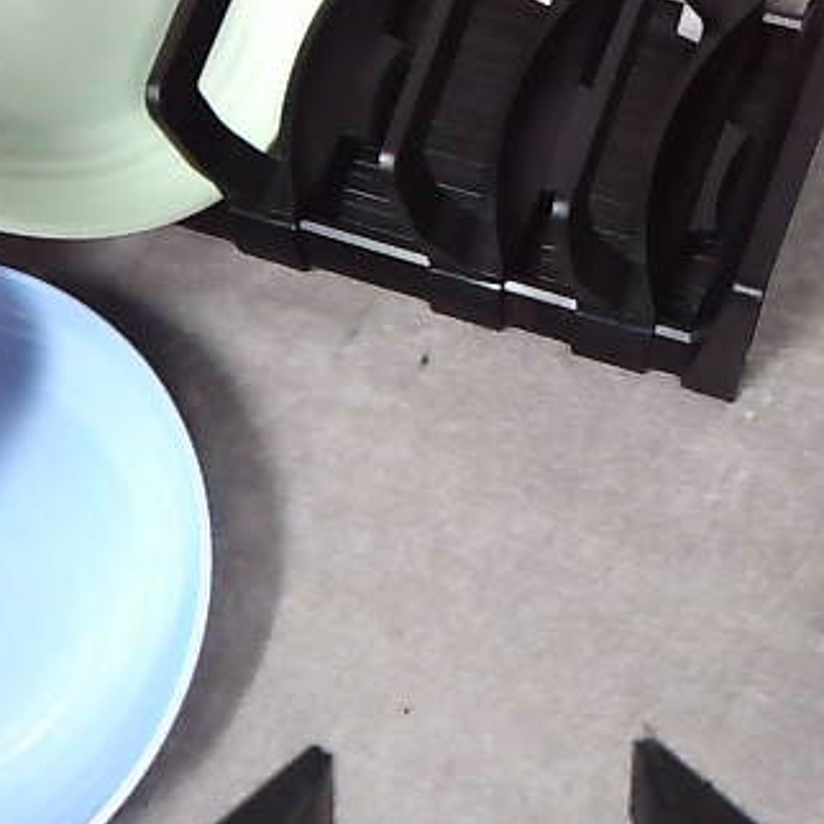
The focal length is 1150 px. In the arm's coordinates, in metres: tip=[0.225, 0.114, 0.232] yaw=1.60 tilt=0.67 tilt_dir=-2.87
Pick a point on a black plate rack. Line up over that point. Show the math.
Black plate rack: pixel (538, 139)
Where the gripper would land: (612, 815)
Gap right in the picture ≈ -0.017 m
Gap up in the picture ≈ 0.200 m
Picture right, in the arm's axes = (cos(yaw), sin(yaw)) = (cos(1.60), sin(1.60)) = (-0.029, 1.000)
Picture up, in the arm's axes = (-sin(yaw), cos(yaw)) = (-1.000, -0.029)
Move = gap right * picture right + gap up * picture up = -0.017 * (-0.029, 1.000) + 0.200 * (-1.000, -0.029) = (-0.200, -0.023) m
New position = tip + move = (0.225, 0.114) + (-0.200, -0.023) = (0.025, 0.091) m
Length of the move = sqrt((-0.200)^2 + (-0.023)^2) = 0.201 m
Lined up before the move (within 0.02 m)? 0.201 >= 0.02, so no
